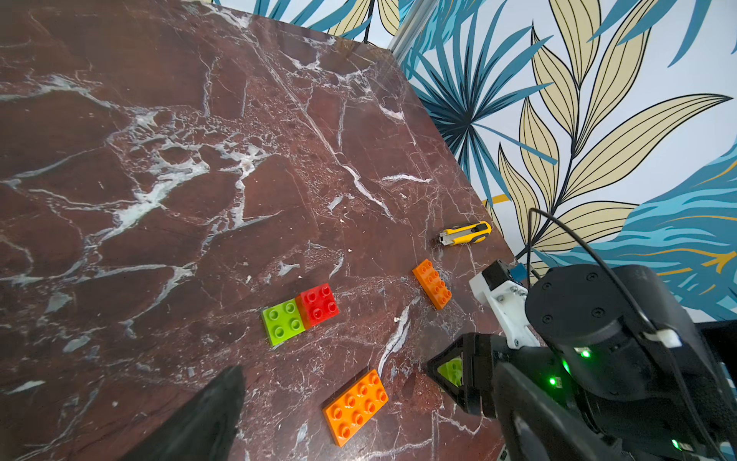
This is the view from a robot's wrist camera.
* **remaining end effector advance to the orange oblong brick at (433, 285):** 239mm
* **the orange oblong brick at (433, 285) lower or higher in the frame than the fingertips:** higher
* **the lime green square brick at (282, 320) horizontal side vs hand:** left
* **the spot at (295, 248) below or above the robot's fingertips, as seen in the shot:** above
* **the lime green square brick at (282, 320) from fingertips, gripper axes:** 81mm left; 97mm down; 122mm forward
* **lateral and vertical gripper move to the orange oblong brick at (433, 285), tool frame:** 97mm right; 149mm down
